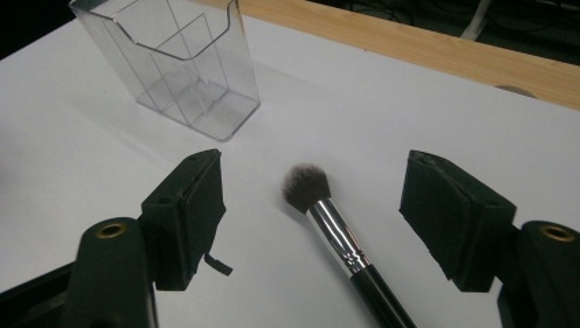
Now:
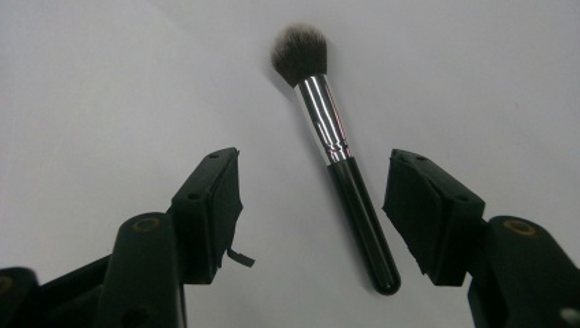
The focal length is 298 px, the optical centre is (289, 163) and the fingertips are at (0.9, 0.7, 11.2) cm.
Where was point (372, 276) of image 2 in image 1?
out of view
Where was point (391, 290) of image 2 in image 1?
out of view
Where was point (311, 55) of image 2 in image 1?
[315, 184]
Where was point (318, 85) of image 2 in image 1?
[325, 207]
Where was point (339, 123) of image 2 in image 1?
[352, 237]
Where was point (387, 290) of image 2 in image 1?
out of view
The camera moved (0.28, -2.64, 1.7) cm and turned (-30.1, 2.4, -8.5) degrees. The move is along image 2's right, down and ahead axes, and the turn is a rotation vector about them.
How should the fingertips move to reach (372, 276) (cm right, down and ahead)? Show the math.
Match in image 1: out of view, so can't triangulate
Estimated depth: about 16.3 cm
Right of the camera = (x - centre x) * depth / focal length = (372 - 289) * 16.3 / 298 = 4.5 cm
Down from the camera = (y - centre y) * depth / focal length = (276 - 163) * 16.3 / 298 = 6.2 cm
Offset = (right, down, depth) - fingertips = (4.5, 6.2, 16.3) - (0.9, 0.7, 11.2) = (3.6, 5.5, 5.1) cm
If I closed now, would that point be between the fingertips? no
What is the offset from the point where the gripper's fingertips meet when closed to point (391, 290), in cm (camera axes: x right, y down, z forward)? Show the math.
Match in image 1: out of view, so can't triangulate
Estimated depth: about 16.0 cm
Right of the camera = (x - centre x) * depth / focal length = (391 - 289) * 16.0 / 298 = 5.5 cm
Down from the camera = (y - centre y) * depth / focal length = (290 - 163) * 16.0 / 298 = 6.8 cm
Offset = (right, down, depth) - fingertips = (5.5, 6.8, 16.0) - (0.9, 0.7, 11.2) = (4.6, 6.1, 4.8) cm
If I closed now, would that point be between the fingertips? no
